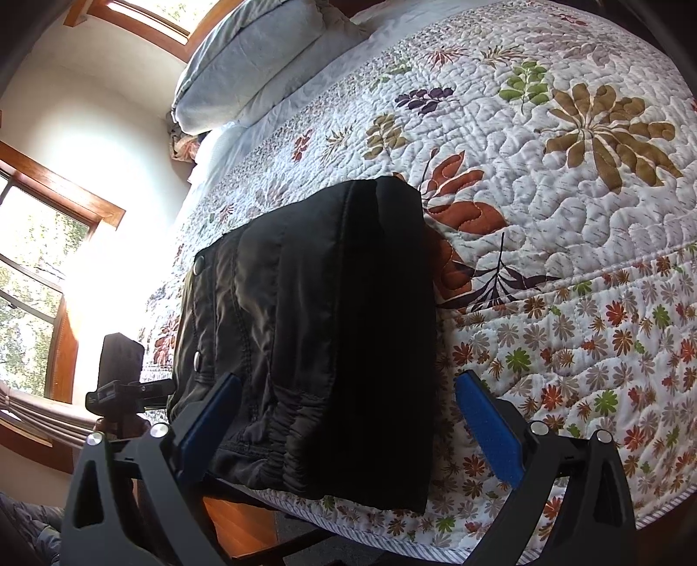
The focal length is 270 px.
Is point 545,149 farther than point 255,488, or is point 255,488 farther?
point 545,149

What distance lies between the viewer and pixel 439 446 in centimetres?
13.6

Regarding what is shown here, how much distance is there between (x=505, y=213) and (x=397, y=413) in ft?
0.474

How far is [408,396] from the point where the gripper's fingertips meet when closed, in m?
0.035

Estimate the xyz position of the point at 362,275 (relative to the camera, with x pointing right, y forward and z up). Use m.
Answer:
(0.007, 0.132, 0.010)

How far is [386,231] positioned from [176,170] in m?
2.310

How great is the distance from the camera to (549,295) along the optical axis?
0.121m

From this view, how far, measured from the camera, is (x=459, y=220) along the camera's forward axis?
17.5 cm

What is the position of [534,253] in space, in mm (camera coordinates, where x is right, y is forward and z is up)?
(113, 132, 26)

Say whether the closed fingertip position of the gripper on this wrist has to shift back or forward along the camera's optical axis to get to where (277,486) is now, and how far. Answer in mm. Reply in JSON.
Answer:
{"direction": "back", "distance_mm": 21}

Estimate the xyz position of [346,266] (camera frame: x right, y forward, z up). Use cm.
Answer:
(-0.1, 12.6, 1.4)

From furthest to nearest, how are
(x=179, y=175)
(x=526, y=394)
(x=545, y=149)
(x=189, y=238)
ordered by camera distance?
(x=179, y=175)
(x=189, y=238)
(x=545, y=149)
(x=526, y=394)

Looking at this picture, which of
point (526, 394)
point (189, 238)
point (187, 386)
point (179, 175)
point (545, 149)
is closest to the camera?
point (526, 394)

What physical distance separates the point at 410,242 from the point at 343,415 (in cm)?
10.4

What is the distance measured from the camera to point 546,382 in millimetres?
109

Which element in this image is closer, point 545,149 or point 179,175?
point 545,149

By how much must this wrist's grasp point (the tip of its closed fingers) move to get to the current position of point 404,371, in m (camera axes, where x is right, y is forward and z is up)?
(0.028, 0.005, -0.003)

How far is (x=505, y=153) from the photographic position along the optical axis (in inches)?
6.37

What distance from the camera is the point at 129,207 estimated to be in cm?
130.9

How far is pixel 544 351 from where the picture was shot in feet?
0.372

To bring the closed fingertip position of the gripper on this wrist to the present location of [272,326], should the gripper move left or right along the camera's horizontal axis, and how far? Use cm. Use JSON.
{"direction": "left", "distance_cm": 4.2}

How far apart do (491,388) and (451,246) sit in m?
0.097

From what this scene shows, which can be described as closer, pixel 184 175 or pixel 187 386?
pixel 187 386

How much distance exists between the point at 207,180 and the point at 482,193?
1154mm

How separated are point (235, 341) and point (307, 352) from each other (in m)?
0.070

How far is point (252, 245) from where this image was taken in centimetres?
15.9

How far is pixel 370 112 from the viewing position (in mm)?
320
